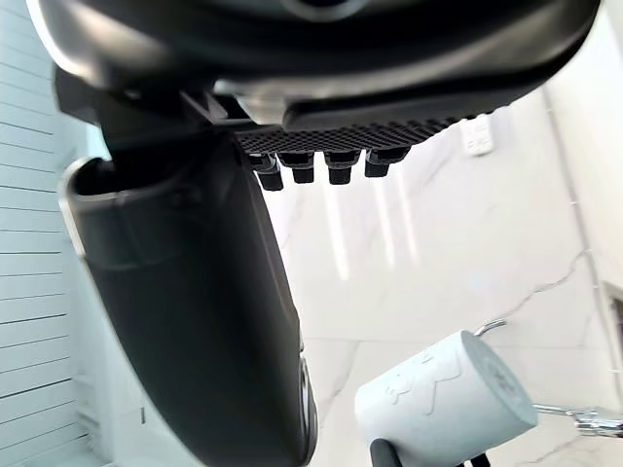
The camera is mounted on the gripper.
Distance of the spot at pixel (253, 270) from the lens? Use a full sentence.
The picture puts the spot at pixel (253, 270) at a depth of 6.0 centimetres.

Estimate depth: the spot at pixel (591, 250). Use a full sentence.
Looking through the camera, the spot at pixel (591, 250) is about 68.7 centimetres away.

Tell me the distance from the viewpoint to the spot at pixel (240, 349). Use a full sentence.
Looking through the camera, the spot at pixel (240, 349) is about 6.1 centimetres away.

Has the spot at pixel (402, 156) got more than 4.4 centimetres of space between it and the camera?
yes

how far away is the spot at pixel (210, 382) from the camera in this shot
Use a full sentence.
From the viewpoint of this photo, the spot at pixel (210, 382) is 6.3 centimetres away.

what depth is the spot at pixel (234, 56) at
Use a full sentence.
By my estimate, the spot at pixel (234, 56) is 4.6 centimetres from the camera.

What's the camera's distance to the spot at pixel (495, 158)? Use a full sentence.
Looking through the camera, the spot at pixel (495, 158) is about 83.1 centimetres away.

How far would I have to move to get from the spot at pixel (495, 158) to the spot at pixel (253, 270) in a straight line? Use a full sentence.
The segment joining the spot at pixel (495, 158) and the spot at pixel (253, 270) has a length of 95.4 centimetres.

